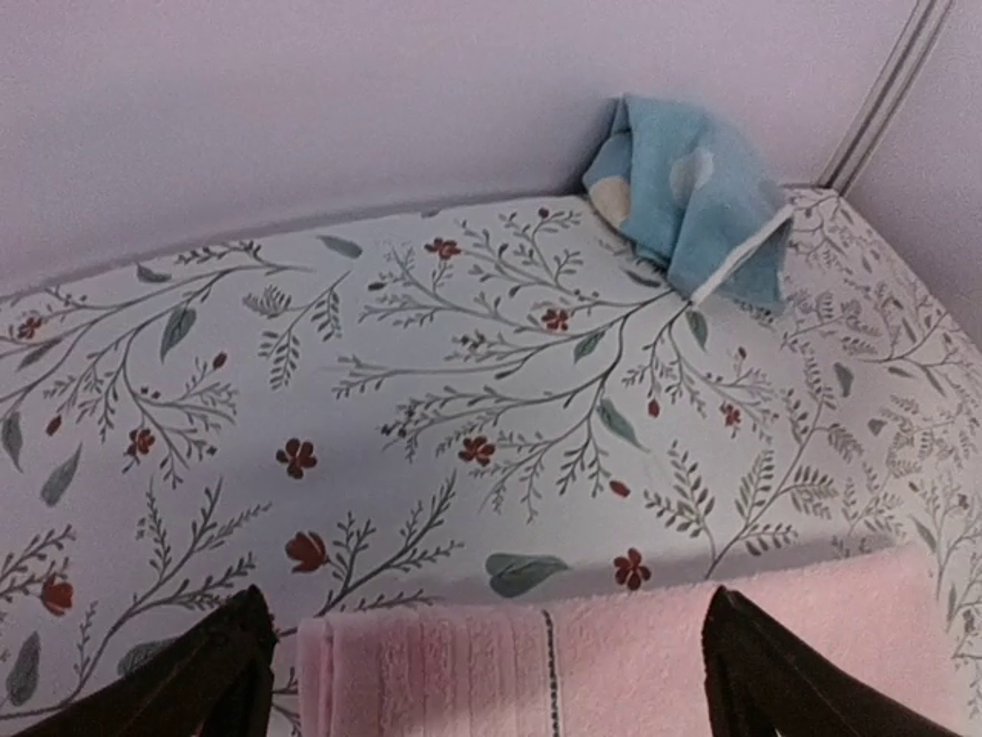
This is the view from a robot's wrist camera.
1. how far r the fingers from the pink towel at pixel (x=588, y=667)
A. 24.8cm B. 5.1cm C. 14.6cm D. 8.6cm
D.
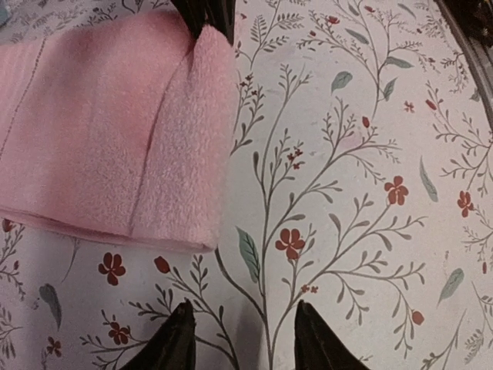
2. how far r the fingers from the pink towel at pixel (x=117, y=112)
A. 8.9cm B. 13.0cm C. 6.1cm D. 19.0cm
B.
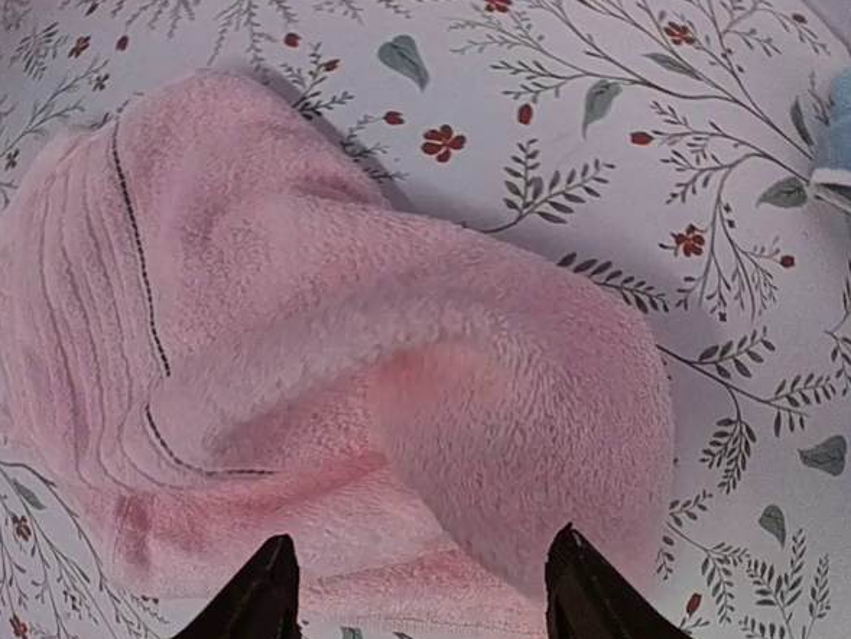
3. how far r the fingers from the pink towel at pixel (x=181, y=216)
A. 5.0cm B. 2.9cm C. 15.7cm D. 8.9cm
C.
